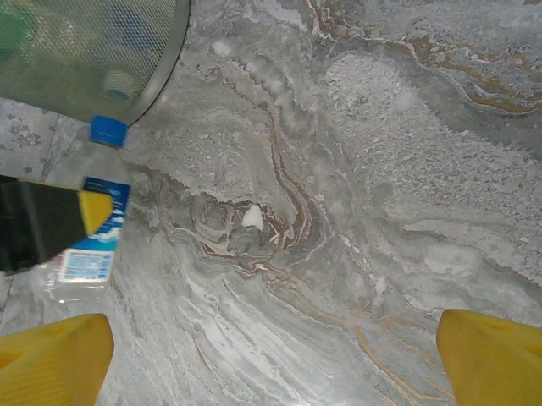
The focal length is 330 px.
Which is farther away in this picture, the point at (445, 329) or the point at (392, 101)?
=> The point at (392, 101)
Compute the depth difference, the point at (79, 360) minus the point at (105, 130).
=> -20.0 centimeters
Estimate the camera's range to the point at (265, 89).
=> 26.6 centimeters
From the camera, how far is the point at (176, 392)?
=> 25.7 centimeters
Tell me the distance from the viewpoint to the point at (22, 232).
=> 22.7 centimeters
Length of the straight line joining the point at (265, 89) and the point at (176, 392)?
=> 25.1 centimeters
